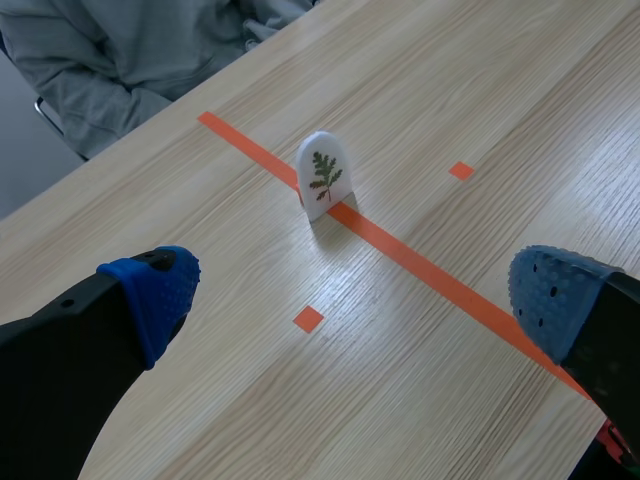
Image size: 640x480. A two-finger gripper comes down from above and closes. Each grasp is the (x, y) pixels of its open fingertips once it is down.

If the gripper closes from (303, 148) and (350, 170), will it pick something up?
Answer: Yes

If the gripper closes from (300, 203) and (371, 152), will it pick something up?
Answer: No

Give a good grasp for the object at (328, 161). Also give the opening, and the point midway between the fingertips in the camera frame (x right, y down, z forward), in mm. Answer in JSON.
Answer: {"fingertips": [[281, 191], [354, 137]], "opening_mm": 82, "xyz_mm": [-4, -73, 337]}

